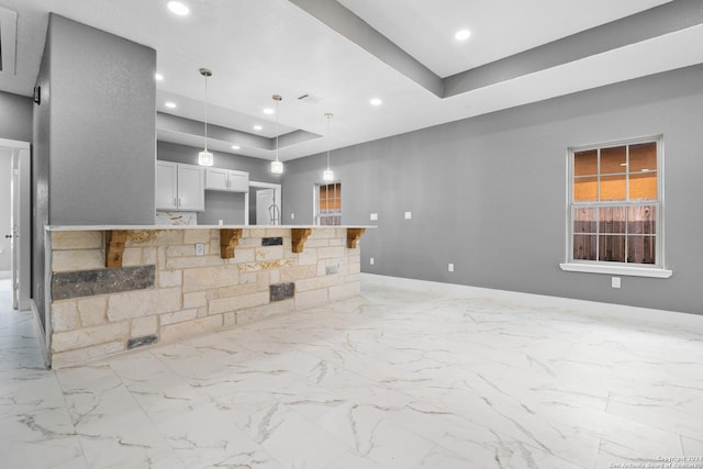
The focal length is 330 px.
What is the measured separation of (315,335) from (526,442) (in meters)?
1.90

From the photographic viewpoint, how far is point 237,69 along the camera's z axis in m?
3.57

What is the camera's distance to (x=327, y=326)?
10.9 feet

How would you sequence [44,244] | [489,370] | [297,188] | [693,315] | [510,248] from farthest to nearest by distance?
[297,188] → [510,248] → [693,315] → [44,244] → [489,370]

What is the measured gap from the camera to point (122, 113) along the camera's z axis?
300cm

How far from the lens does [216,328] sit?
10.4 feet

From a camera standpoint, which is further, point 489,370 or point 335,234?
point 335,234

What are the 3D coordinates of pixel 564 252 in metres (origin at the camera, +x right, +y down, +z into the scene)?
(2.76, 0.23, 4.25)

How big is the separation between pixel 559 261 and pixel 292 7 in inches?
165

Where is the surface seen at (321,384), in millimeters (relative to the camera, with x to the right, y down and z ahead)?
(-193, 962, 2094)

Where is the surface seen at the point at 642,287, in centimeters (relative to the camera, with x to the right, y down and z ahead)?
(329, 60, 371)

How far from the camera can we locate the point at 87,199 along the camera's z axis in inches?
112

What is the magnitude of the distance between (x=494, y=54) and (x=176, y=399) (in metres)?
4.39

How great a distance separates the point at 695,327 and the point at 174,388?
4.89m

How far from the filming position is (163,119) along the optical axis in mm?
5512

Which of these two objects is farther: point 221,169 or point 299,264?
point 221,169

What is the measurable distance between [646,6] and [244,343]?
460cm

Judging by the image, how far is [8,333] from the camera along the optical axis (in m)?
3.13

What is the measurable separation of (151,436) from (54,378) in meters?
1.18

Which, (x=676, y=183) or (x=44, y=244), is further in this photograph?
(x=676, y=183)

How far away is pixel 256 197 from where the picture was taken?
800 centimetres

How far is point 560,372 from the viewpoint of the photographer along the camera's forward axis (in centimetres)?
232

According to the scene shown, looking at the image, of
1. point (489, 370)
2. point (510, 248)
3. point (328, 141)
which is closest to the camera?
point (489, 370)
